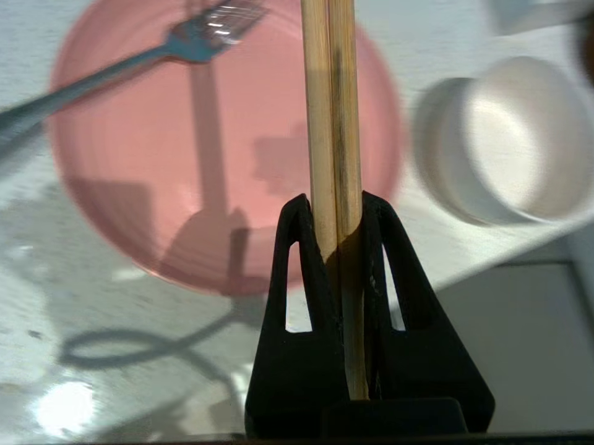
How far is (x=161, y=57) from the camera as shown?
0.824 feet

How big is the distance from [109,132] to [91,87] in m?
0.028

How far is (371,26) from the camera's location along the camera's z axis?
30.7 centimetres

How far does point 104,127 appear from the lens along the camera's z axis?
0.767ft

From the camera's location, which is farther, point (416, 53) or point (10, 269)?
point (416, 53)

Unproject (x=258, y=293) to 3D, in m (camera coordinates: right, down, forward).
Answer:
(-0.022, 0.040, 0.224)

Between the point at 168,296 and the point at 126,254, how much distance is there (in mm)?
42

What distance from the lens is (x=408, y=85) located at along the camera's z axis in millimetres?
302

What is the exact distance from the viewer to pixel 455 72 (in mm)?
312

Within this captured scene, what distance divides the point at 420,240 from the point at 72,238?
222 millimetres

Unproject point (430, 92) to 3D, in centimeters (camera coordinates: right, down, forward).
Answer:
(10.2, -10.0, 30.4)

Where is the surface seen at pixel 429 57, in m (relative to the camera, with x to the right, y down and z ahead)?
(0.103, -0.129, 0.311)

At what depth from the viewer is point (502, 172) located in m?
0.295

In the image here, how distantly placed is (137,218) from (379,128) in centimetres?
16.0

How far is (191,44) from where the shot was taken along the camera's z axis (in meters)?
0.255

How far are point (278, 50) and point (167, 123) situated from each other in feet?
0.295

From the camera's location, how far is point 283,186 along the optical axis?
0.255 metres

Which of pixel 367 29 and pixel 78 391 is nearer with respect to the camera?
pixel 78 391

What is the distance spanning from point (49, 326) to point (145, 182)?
3.68 inches

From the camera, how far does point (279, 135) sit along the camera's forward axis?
26.4 centimetres
